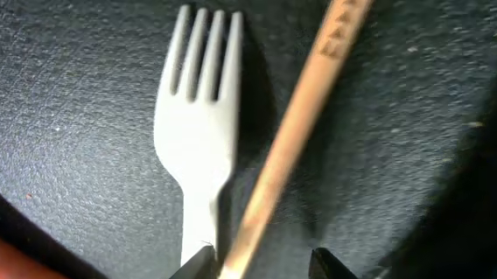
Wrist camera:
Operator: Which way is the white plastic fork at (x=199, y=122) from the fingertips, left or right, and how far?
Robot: Left 0.8in
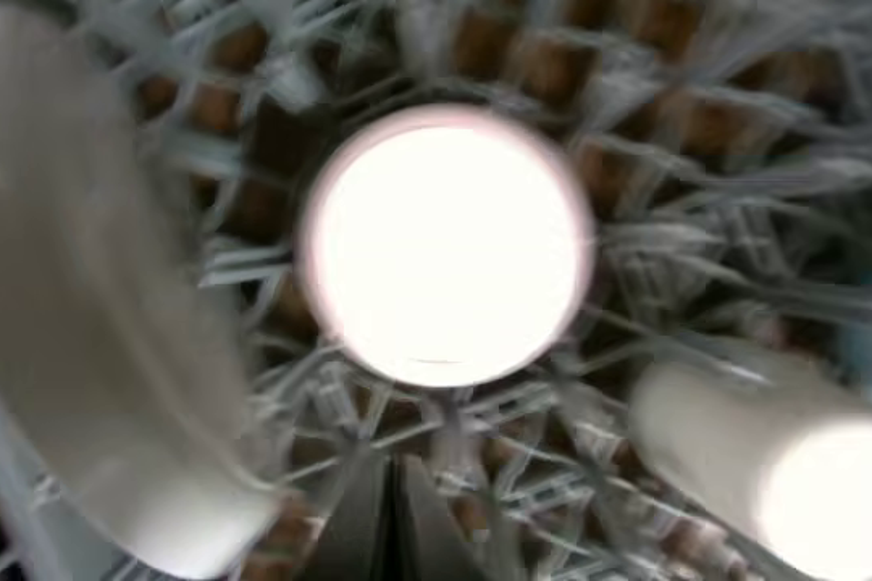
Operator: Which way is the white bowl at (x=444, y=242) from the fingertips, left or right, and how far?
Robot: Right 0.8in
